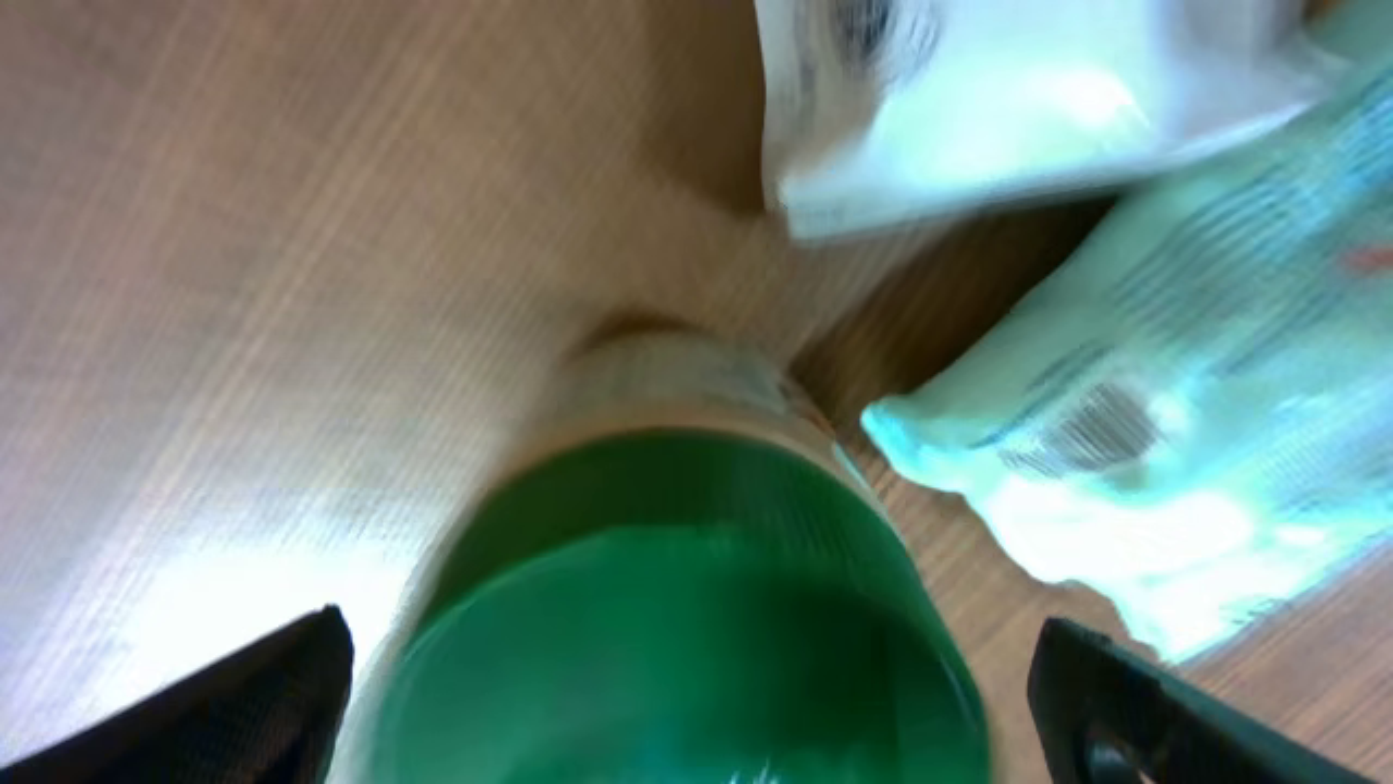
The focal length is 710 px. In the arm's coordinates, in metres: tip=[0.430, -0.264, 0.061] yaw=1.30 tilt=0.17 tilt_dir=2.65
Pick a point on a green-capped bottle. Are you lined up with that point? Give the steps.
Green-capped bottle: at (675, 621)
Going straight down, the gripper lands at: (680, 477)
Error right in the image ≈ -0.002 m
Error up in the image ≈ 0.020 m (measured in the arm's xy plane; from this camera angle, the point appears below the landing spot)
Image right, in the arm's axes = (cos(yaw), sin(yaw)) = (cos(1.30), sin(1.30)) = (0.267, 0.964)
Image up, in the arm's axes = (-sin(yaw), cos(yaw)) = (-0.964, 0.267)
Move = error right × image right + error up × image up = -0.002 × (0.267, 0.964) + 0.020 × (-0.964, 0.267) = (-0.020, 0.003) m
Goal = tip + move = (0.430, -0.264) + (-0.020, 0.003) = (0.410, -0.261) m
Distance to move = √((-0.020)² + 0.003²) = 0.02022 m
Lined up (within 0.02 m)? 0.02022 ≥ 0.02, so no
